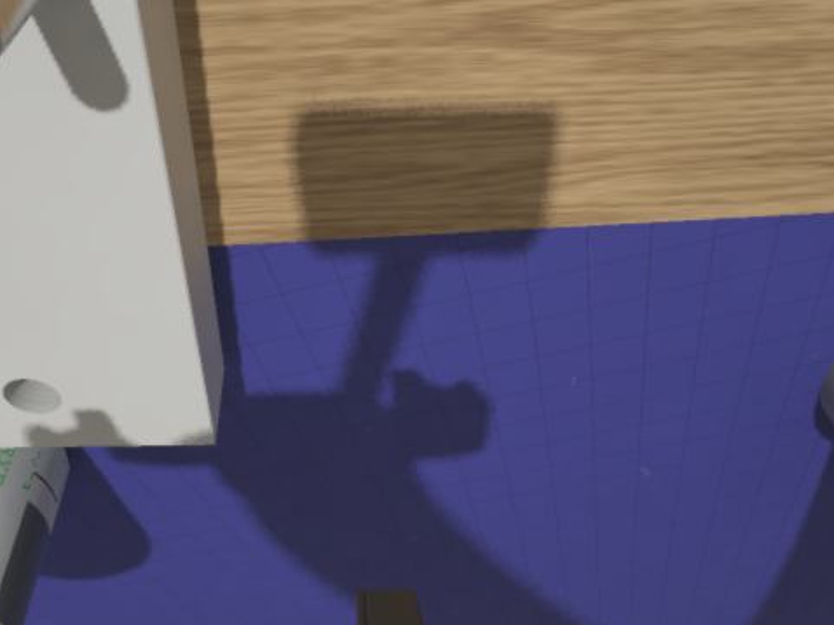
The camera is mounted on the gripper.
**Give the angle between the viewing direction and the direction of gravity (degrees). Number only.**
45

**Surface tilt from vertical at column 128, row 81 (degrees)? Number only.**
90

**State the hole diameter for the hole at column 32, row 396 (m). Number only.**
0.015

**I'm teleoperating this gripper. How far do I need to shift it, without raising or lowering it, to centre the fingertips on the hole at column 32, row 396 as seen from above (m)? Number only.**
0.061

